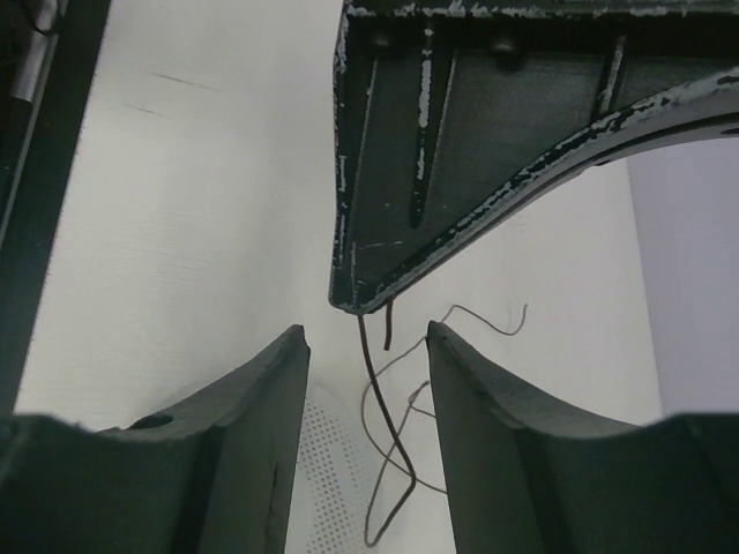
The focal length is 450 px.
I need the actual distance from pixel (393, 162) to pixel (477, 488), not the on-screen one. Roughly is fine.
8 centimetres
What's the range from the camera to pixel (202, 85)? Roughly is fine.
43 centimetres
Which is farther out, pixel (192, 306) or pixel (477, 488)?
Pixel (192, 306)
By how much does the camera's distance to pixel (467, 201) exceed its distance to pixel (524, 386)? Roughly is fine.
2 centimetres
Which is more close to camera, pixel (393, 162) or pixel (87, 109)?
Pixel (393, 162)
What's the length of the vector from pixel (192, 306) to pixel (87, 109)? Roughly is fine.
19 centimetres
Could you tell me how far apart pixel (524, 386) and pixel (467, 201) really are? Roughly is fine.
5 centimetres
